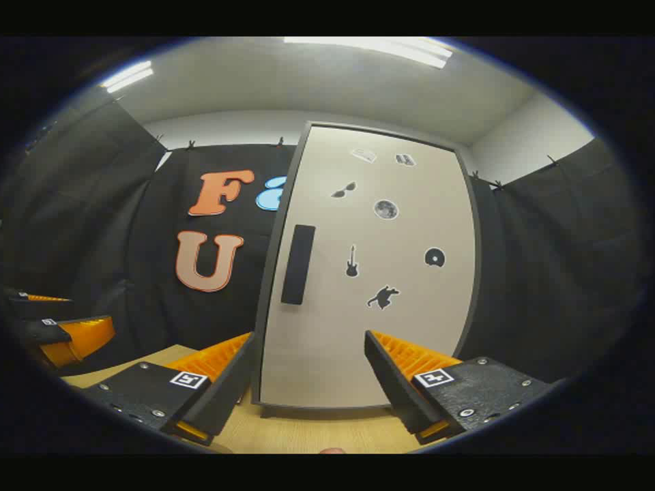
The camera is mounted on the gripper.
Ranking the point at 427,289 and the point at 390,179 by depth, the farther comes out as the point at 390,179.
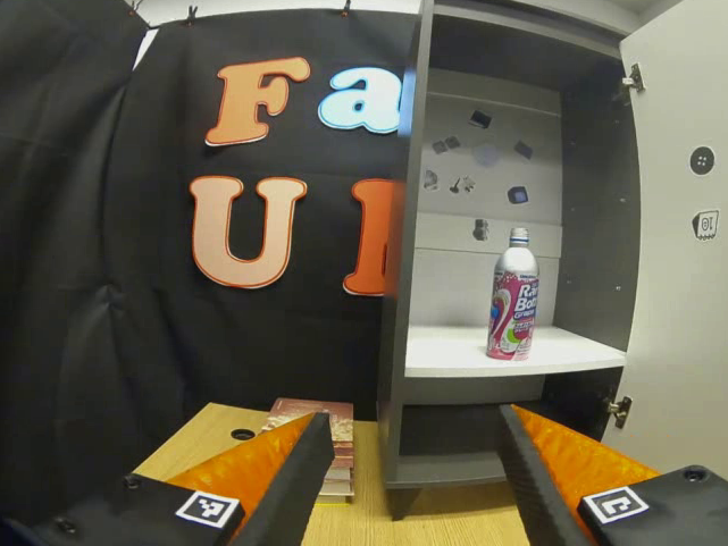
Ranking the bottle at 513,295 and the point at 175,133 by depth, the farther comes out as the point at 175,133.
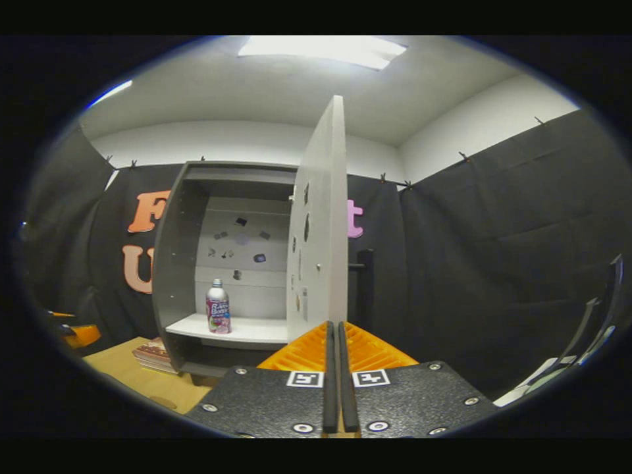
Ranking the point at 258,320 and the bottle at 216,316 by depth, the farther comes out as the point at 258,320.
